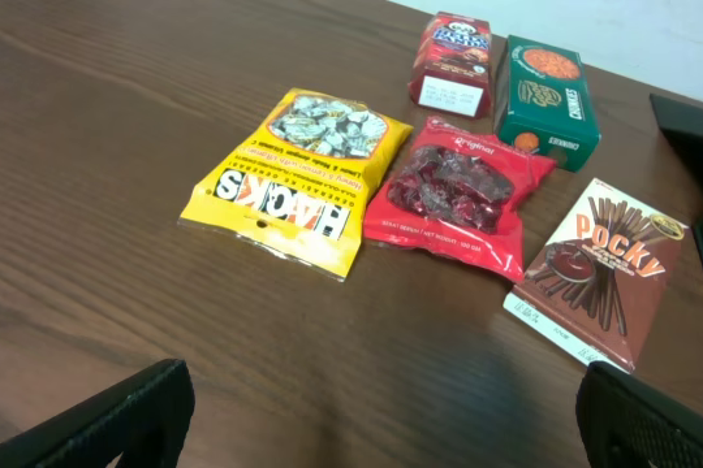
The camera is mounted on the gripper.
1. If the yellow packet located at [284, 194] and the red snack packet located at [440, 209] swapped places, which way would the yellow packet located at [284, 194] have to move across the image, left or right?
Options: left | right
right
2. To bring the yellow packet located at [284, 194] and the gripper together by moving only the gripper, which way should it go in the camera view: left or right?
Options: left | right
left
